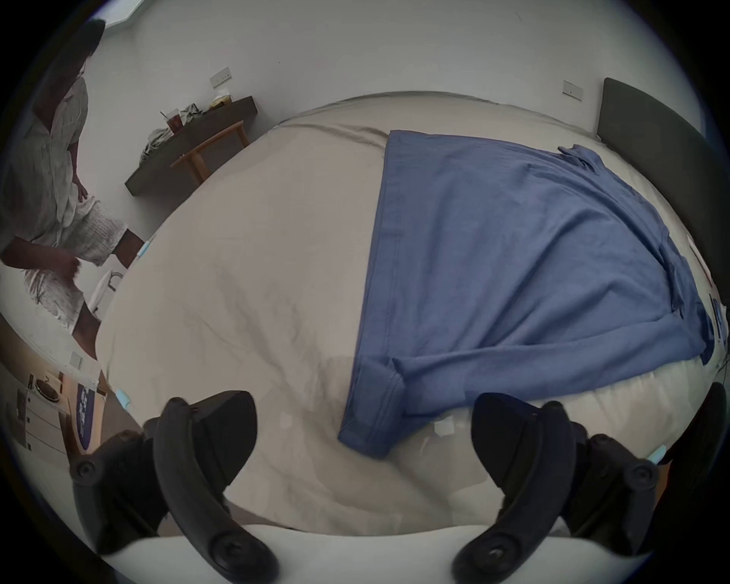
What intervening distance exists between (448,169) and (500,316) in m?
0.240

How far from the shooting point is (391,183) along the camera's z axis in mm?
262

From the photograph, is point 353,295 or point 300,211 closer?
point 353,295

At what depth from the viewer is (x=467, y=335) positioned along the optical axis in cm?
13.3

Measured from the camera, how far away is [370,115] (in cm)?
56.8

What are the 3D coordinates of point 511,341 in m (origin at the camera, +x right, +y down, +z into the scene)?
(0.099, 0.033, 0.123)

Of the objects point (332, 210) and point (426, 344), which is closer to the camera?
point (426, 344)

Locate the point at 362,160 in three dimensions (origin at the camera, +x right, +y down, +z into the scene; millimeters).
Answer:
(-5, -225, 324)

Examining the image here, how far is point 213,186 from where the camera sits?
0.450 metres

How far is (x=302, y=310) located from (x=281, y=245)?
0.096 metres

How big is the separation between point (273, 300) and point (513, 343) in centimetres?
19.6

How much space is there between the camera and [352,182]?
281 millimetres

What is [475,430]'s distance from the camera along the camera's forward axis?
7.7 centimetres

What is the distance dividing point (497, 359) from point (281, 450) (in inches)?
5.98

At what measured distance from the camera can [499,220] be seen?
0.193 m

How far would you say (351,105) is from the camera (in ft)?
2.574

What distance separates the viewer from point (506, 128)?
40.7 cm

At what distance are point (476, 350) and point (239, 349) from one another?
7.13 inches

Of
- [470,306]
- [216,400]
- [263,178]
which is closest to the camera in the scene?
[216,400]

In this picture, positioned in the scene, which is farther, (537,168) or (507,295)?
(537,168)

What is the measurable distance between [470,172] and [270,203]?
304mm

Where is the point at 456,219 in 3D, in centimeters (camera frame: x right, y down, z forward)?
(9.4, -7.5, 20.2)

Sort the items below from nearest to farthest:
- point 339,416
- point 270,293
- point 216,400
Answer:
point 216,400
point 339,416
point 270,293
